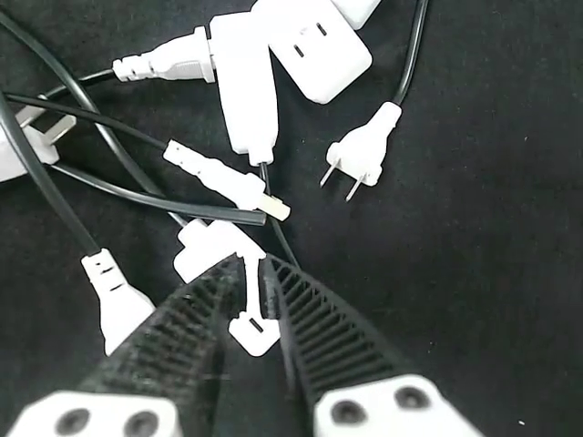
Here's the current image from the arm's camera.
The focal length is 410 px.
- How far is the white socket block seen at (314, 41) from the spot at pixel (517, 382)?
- Somewhere around 6.7 inches.
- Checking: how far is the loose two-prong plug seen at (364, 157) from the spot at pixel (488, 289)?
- About 3.3 inches.
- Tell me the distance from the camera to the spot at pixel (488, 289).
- 7.4 inches from the camera.
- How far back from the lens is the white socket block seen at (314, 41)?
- It's roughly 6.6 inches from the lens.
